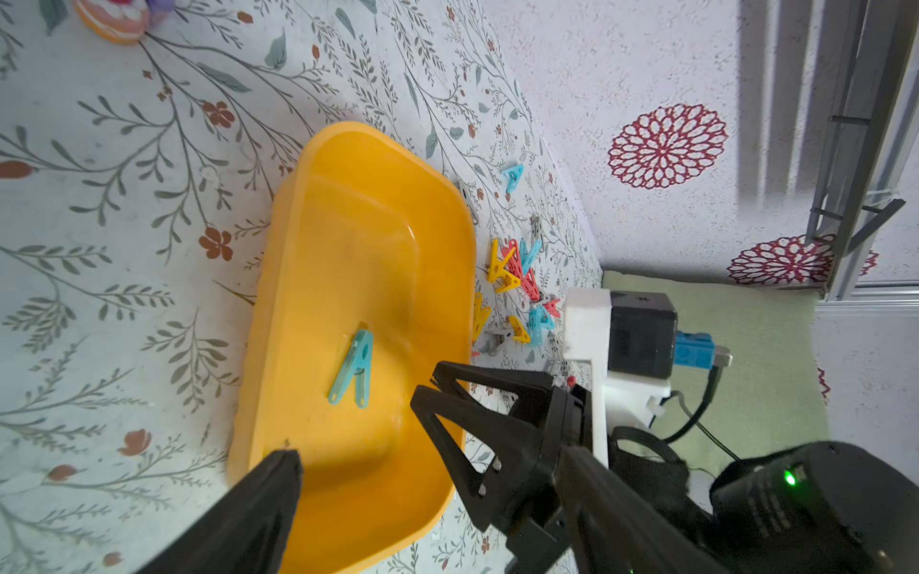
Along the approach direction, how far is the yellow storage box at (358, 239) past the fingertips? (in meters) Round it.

approximately 0.18 meters

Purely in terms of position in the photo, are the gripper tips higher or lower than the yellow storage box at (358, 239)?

lower

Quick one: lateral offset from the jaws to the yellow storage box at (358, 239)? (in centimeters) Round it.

6 centimeters left

